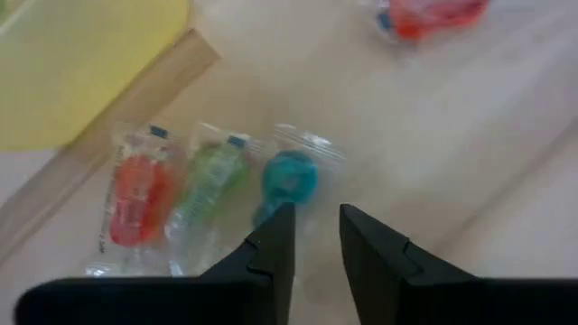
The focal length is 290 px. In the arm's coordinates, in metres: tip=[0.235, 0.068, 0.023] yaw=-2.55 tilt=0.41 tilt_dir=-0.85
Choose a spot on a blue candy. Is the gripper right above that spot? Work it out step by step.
Blue candy: at (289, 178)
Where the gripper would land: (316, 208)
Error right in the picture ≈ -0.013 m
Error up in the picture ≈ 0.015 m
Picture right, in the arm's axes = (cos(yaw), sin(yaw)) = (cos(-2.55), sin(-2.55)) = (-0.830, -0.558)
Picture up, in the arm's axes = (-sin(yaw), cos(yaw)) = (0.558, -0.830)
Move = error right × picture right + error up × picture up = -0.013 × (-0.830, -0.558) + 0.015 × (0.558, -0.830) = (0.019, -0.005) m
Goal = tip + move = (0.235, 0.068) + (0.019, -0.005) = (0.254, 0.063) m
Length of the move = √(0.019² + (-0.005)²) = 0.01965 m
Lined up (within 0.02 m)? 0.01965 < 0.02, so yes
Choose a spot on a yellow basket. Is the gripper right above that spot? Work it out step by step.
Yellow basket: at (81, 63)
Where the gripper would land: (316, 208)
Error right in the picture ≈ -0.095 m
Error up in the picture ≈ 0.061 m
Picture right, in the arm's axes = (cos(yaw), sin(yaw)) = (cos(-2.55), sin(-2.55)) = (-0.830, -0.558)
Picture up, in the arm's axes = (-sin(yaw), cos(yaw)) = (0.558, -0.830)
Move = error right × picture right + error up × picture up = -0.095 × (-0.830, -0.558) + 0.061 × (0.558, -0.830) = (0.113, 0.002) m
Goal = tip + move = (0.235, 0.068) + (0.113, 0.002) = (0.348, 0.070) m
Length of the move = √(0.113² + 0.002²) = 0.113 m
Lined up (within 0.02 m)? 0.113 ≥ 0.02, so no
